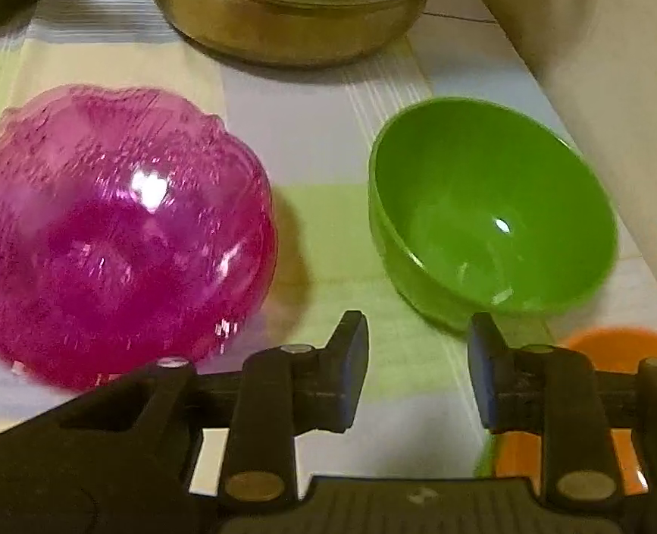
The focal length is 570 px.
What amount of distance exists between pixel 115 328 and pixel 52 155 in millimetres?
112

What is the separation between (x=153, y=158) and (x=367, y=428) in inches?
7.54

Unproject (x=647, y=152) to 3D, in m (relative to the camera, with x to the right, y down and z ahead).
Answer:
(0.249, -0.085, 0.387)

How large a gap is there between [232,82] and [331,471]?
0.285 m

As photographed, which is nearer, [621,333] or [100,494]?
[100,494]

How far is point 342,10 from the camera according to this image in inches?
14.53

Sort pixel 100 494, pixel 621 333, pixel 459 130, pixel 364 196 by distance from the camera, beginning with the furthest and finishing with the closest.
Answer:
pixel 364 196 > pixel 459 130 > pixel 621 333 > pixel 100 494

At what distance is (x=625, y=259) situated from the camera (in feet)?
1.282

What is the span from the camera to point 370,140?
0.405m

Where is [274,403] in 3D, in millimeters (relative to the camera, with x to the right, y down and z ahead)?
(-9, 22, 89)

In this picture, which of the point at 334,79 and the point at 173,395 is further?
the point at 334,79

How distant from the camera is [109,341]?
10.42 inches

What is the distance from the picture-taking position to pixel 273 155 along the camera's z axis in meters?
0.379

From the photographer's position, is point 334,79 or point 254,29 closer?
point 254,29

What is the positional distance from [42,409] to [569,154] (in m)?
0.337

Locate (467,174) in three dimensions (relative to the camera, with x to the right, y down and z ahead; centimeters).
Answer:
(8.9, -5.9, 35.4)

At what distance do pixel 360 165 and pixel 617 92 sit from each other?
0.748 ft

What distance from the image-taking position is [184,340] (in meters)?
0.258

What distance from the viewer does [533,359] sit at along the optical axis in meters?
0.104

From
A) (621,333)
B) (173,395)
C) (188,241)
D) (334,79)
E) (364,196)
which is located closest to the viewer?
(173,395)

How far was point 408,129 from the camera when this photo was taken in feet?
1.054

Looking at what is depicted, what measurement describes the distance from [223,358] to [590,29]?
40.1cm

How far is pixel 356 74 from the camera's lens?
441mm
